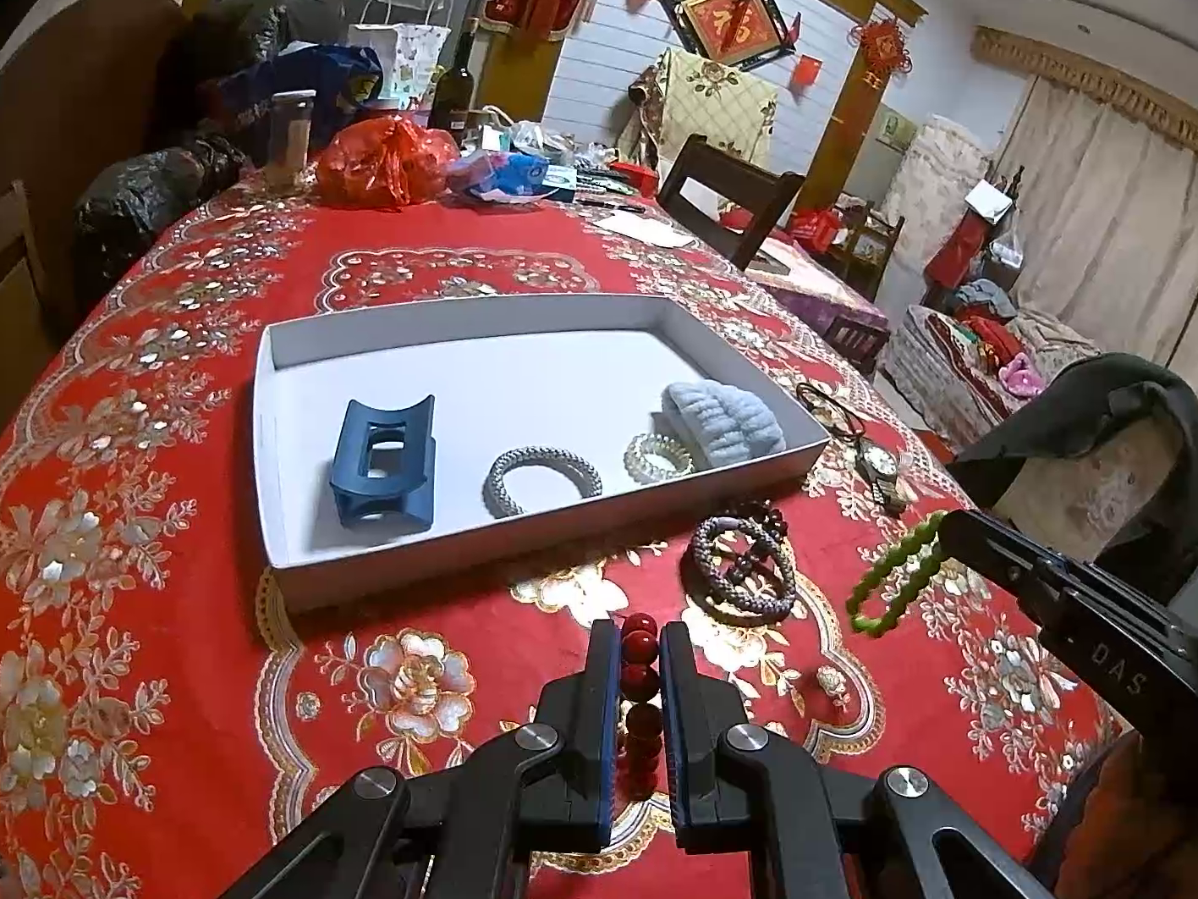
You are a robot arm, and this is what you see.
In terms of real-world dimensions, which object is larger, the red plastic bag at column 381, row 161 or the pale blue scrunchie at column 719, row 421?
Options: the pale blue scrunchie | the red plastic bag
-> the red plastic bag
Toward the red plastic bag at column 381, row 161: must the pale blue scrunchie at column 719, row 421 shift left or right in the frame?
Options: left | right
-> left
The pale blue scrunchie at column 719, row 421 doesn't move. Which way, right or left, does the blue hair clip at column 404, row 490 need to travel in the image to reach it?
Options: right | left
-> right
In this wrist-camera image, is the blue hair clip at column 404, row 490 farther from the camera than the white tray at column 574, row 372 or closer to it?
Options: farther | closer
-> closer
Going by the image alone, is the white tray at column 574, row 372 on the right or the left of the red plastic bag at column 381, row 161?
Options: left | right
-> right
